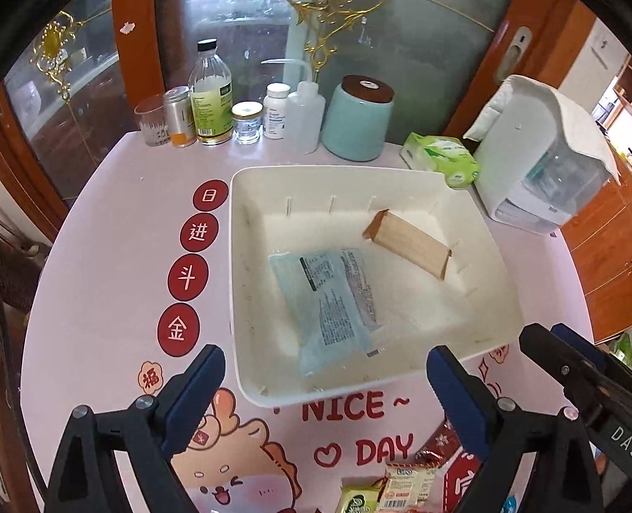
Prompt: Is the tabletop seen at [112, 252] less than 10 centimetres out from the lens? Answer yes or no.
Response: no

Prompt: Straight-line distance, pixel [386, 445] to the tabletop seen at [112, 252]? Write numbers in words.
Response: forty-four centimetres

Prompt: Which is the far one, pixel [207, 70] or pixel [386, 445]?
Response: pixel [207, 70]

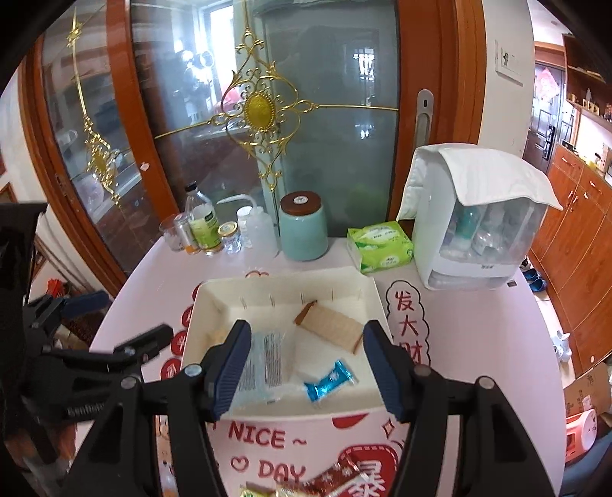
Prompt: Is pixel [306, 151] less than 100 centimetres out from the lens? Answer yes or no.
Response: yes

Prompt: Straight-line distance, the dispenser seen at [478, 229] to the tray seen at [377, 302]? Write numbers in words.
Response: twenty-four centimetres

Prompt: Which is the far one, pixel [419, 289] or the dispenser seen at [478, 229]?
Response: pixel [419, 289]

